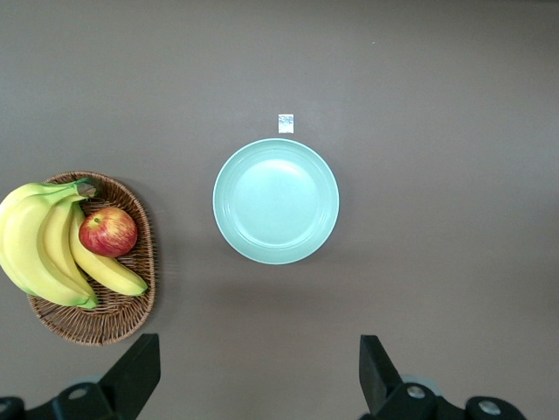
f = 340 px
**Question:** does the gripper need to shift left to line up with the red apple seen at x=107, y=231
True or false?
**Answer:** true

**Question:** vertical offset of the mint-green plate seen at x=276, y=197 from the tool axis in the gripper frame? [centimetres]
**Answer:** up: 5.5

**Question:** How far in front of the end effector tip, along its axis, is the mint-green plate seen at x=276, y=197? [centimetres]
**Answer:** 39.0

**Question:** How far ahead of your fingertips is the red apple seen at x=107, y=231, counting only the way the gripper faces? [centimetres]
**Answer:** 32.1

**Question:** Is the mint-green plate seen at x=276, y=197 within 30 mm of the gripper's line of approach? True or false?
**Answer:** false

